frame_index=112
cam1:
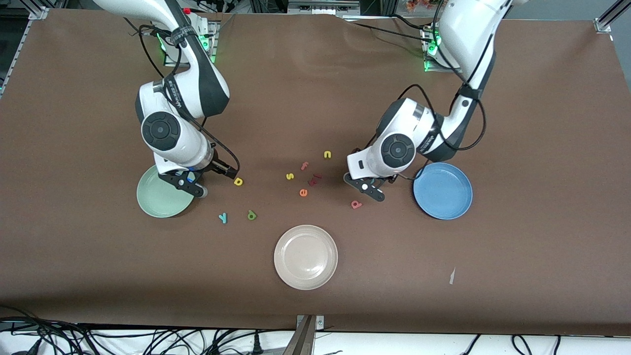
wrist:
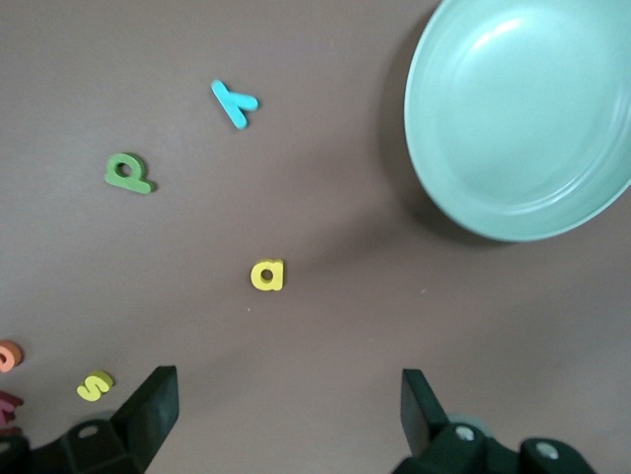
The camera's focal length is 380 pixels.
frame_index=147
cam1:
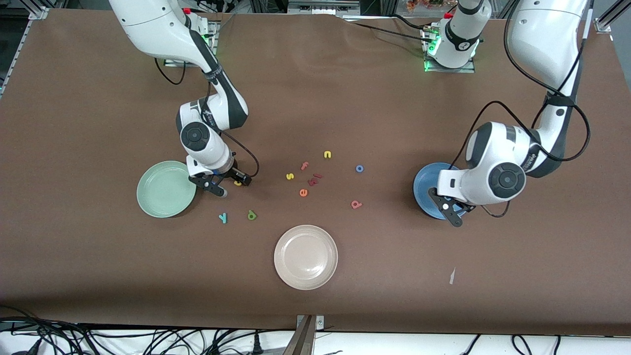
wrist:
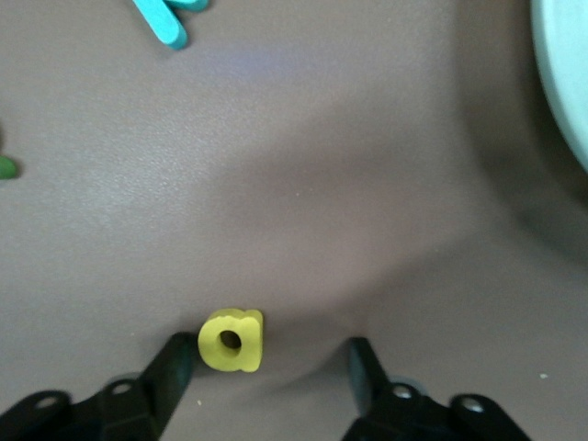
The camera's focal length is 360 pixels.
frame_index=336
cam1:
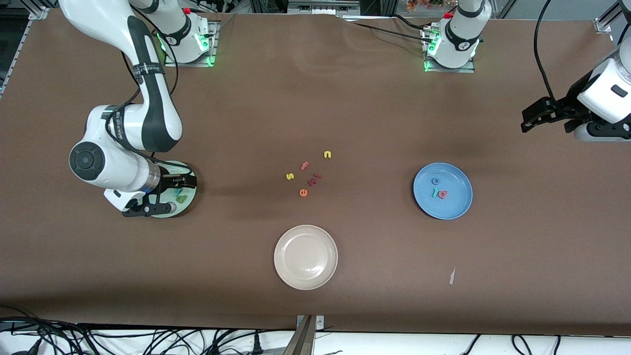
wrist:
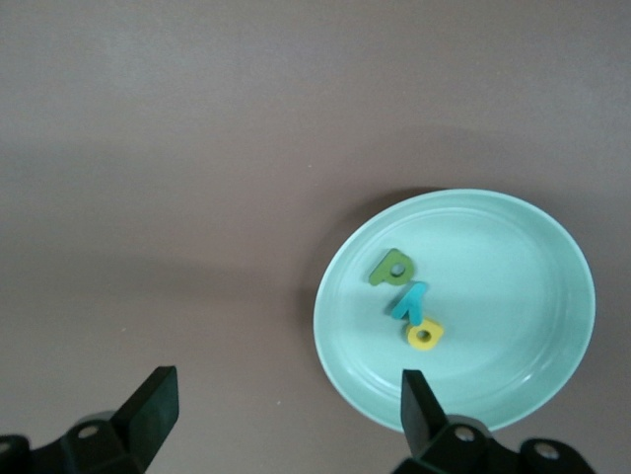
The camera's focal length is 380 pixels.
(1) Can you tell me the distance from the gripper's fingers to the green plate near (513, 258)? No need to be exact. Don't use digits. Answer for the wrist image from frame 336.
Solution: Twenty centimetres.
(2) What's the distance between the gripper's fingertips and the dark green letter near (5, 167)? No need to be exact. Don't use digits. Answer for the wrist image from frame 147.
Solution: Thirteen centimetres.
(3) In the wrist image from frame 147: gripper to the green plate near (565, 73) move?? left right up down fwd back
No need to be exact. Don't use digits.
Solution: Nine centimetres to the right, eleven centimetres up, five centimetres back.
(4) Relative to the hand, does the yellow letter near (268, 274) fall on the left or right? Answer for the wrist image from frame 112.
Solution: Left.
